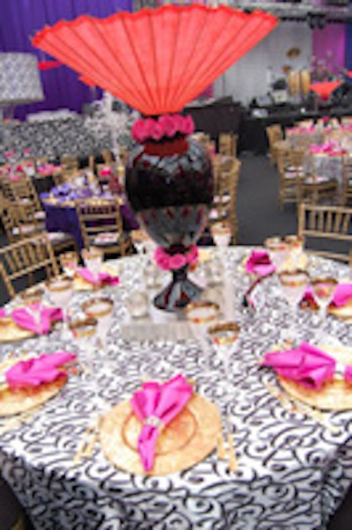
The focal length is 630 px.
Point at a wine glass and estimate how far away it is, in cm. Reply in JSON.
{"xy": [293, 297], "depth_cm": 188.8}
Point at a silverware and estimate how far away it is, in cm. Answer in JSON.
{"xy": [227, 445], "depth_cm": 158.4}
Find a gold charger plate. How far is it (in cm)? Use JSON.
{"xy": [169, 443], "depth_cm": 159.9}
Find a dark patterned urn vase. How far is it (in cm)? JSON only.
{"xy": [172, 206], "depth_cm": 199.5}
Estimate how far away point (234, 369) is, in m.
1.853
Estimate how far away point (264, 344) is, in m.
1.952
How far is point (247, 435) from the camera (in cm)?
160.5
